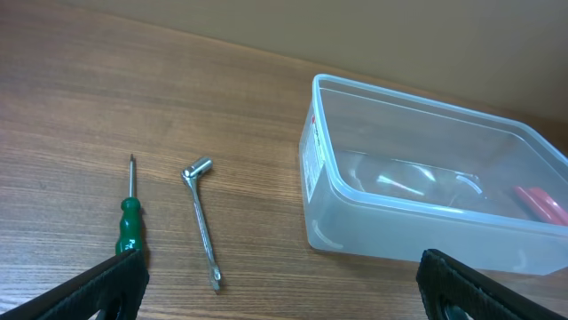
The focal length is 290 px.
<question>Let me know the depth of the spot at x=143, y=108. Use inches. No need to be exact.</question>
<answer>About 14 in</answer>
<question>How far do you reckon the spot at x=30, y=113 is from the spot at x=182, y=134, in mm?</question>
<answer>About 160 mm</answer>
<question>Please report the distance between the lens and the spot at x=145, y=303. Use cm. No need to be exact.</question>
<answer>About 21 cm</answer>
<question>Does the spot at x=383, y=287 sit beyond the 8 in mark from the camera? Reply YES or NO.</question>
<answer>YES</answer>
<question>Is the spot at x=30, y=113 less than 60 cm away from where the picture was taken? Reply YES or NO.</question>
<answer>YES</answer>
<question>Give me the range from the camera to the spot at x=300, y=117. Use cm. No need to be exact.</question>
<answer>About 44 cm</answer>
